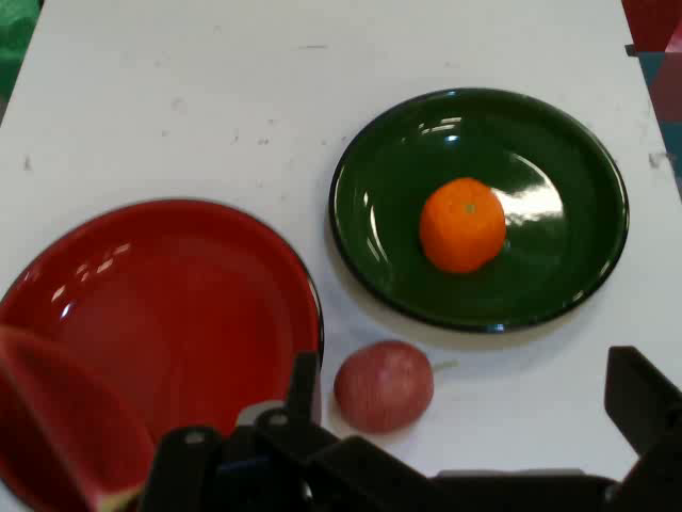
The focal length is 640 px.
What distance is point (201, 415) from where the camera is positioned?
0.45 m

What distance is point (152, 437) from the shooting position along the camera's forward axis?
1.450 ft

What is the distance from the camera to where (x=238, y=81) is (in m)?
0.63

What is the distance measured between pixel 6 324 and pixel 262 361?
184 mm

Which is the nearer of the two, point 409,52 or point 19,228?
point 19,228

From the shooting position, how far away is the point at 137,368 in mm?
475

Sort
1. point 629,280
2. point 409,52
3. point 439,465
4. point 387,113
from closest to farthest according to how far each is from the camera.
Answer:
1. point 439,465
2. point 629,280
3. point 387,113
4. point 409,52

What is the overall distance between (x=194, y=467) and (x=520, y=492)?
54 millimetres

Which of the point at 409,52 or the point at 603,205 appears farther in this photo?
the point at 409,52

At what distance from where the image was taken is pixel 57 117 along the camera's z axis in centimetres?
62.3

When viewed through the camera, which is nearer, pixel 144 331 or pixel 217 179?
pixel 144 331

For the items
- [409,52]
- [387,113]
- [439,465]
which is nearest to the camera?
[439,465]

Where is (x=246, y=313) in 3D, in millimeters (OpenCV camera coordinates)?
(-72, 44, 489)

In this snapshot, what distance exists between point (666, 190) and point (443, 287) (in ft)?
0.66

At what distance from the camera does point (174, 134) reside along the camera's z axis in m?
0.60

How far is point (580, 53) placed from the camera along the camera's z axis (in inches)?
23.99

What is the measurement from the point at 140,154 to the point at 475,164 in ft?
0.99

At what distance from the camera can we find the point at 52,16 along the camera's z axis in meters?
0.70

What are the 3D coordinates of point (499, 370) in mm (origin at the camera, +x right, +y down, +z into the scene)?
(111, 82, 457)

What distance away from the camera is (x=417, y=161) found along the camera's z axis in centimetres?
55.3

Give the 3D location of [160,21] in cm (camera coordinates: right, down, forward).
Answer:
(-19.1, -24.6, 68.5)

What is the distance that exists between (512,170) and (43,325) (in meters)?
0.39

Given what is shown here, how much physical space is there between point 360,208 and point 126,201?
8.14 inches
